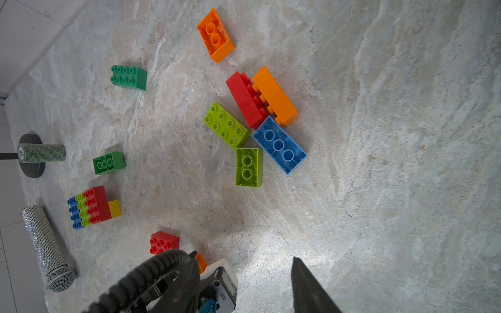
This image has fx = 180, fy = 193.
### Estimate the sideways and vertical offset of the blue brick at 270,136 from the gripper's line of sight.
Right 3.3 cm; up 2.0 cm.

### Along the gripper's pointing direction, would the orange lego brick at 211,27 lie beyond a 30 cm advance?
No.

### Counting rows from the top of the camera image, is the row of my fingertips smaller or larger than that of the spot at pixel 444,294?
Smaller.

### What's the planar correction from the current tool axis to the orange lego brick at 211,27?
Left 4.6 cm; up 13.8 cm.

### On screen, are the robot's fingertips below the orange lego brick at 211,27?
Yes.

